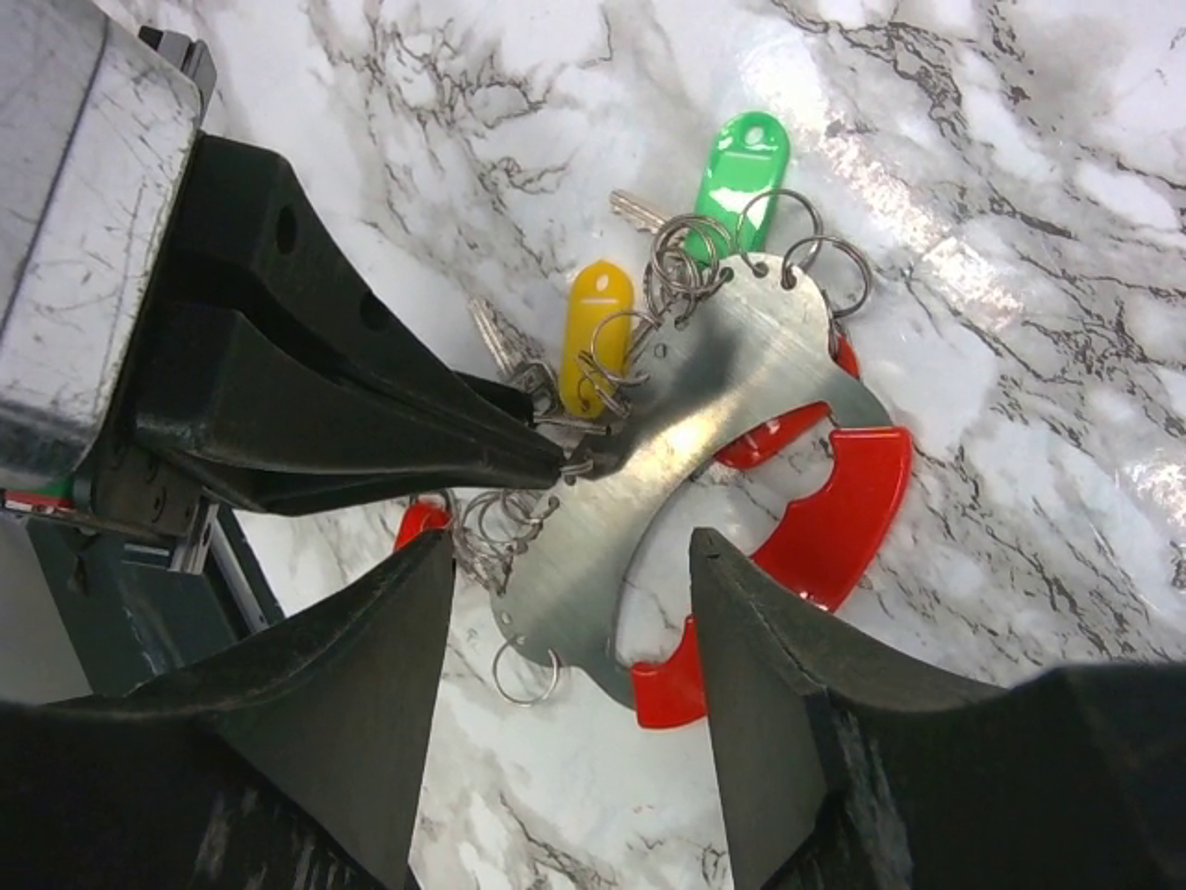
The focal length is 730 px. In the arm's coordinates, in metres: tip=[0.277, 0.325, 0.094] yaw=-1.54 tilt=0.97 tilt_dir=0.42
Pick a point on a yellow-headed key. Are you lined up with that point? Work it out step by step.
Yellow-headed key: pixel (603, 292)
Spot straight below the gripper: (704, 513)
Offset right in the picture ≈ -0.029 m
Offset up in the picture ≈ 0.068 m
Picture right, in the arm's axes = (cos(yaw), sin(yaw)) = (cos(-1.54), sin(-1.54)) = (0.031, -1.000)
Picture up, in the arm's axes = (-sin(yaw), cos(yaw)) = (1.000, 0.031)
Move = offset right · picture right + offset up · picture up = -0.029 · (0.031, -1.000) + 0.068 · (1.000, 0.031) = (0.067, 0.031) m
New position = tip + move = (0.277, 0.325) + (0.067, 0.031) = (0.344, 0.356) m
Length of the move = √(0.067² + 0.031²) = 0.074 m
Lined up (within 0.02 m)? 0.074 ≥ 0.02, so no
